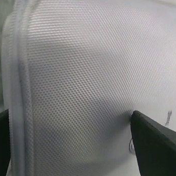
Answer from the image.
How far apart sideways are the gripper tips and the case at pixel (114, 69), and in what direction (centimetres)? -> 2.8 cm to the right
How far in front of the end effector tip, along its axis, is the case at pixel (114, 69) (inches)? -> 0.7 in
